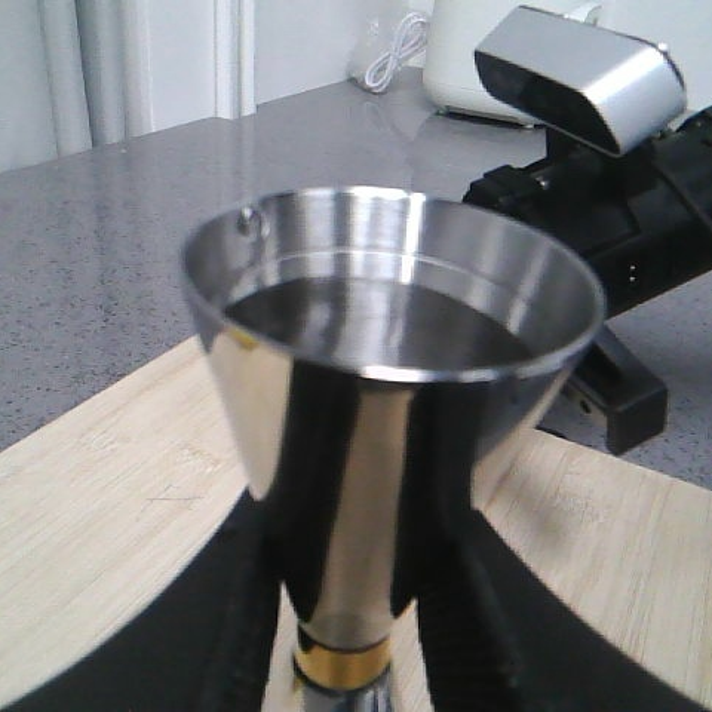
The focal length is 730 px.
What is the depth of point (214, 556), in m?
0.09
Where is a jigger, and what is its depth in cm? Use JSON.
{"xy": [389, 333], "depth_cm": 9.7}
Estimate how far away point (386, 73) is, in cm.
110.8
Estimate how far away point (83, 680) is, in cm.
6.4
